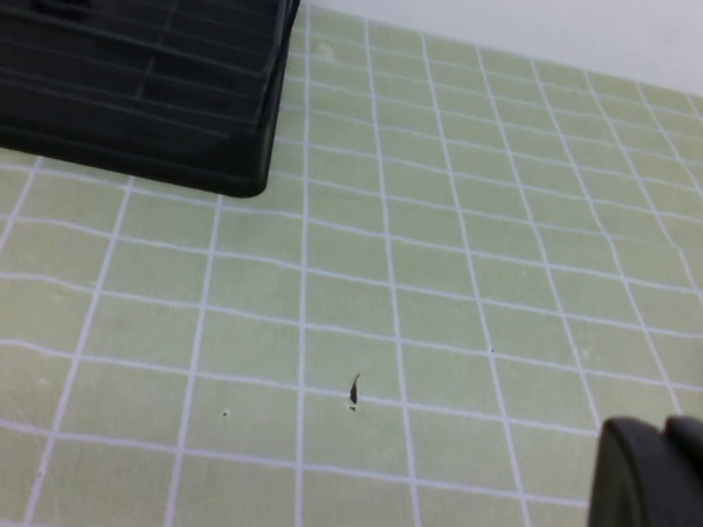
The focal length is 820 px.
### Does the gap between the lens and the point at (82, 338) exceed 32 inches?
no

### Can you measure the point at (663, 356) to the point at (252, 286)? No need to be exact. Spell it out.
nine inches

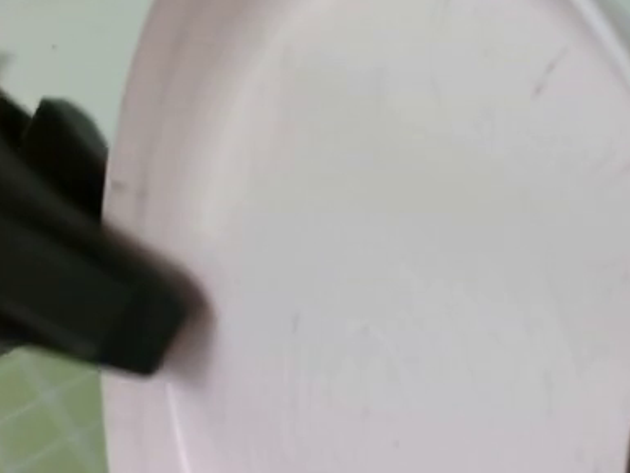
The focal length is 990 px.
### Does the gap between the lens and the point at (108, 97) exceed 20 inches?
yes

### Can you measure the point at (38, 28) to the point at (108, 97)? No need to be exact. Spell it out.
nine inches

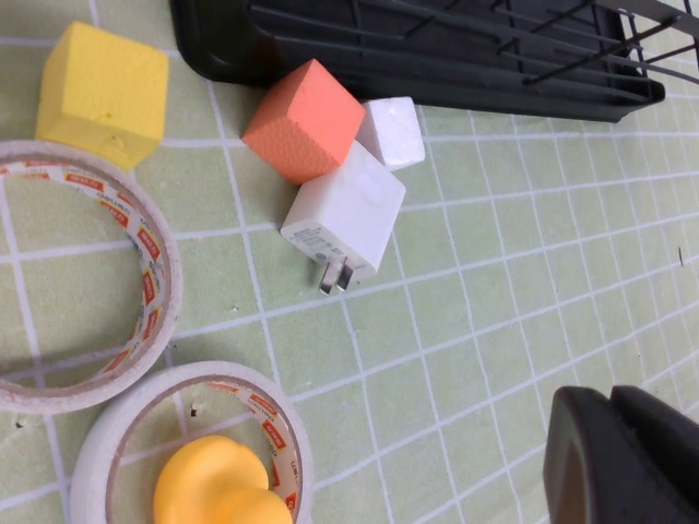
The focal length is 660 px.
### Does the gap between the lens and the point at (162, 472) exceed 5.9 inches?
yes

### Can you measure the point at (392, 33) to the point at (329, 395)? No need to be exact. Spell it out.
eight inches

